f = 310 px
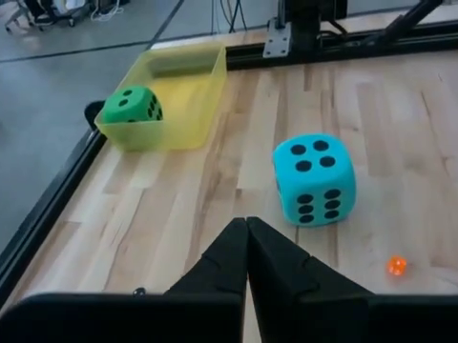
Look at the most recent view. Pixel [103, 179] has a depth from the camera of 50.3 centimeters.
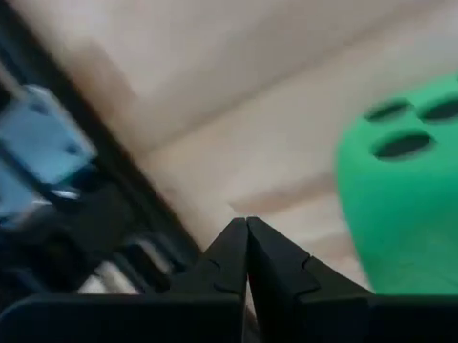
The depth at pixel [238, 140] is 17.8 centimeters.
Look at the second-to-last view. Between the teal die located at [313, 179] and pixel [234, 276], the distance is 27.1 centimeters.
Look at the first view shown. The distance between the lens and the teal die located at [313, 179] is 32.1 centimeters.
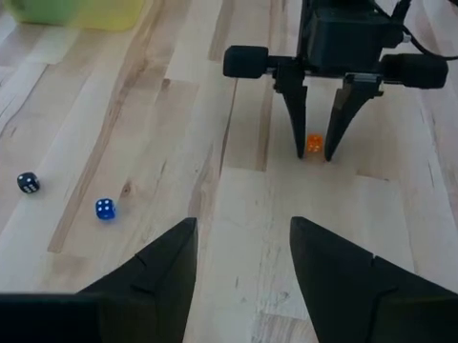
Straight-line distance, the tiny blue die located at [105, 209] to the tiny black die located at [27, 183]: 7.8 centimeters.
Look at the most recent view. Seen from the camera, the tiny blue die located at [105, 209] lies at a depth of 25.9 centimeters.
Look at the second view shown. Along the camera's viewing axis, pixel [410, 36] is 12.8 centimeters out.
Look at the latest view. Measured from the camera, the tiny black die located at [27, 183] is 26.7 centimeters away.
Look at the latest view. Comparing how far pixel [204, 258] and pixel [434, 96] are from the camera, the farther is pixel [434, 96].
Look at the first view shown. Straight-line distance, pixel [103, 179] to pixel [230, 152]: 21.4 centimeters.
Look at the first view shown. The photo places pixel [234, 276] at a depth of 6.4 centimeters.
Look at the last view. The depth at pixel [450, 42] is 44.1 centimeters.
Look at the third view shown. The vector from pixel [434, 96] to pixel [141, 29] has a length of 38.2 centimeters.
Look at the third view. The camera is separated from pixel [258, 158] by 31.3 centimeters.
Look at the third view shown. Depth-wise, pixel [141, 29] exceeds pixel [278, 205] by 12.8 centimeters.
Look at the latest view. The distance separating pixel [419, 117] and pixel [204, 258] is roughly 29.2 centimeters.
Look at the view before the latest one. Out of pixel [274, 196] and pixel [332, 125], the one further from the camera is pixel [274, 196].
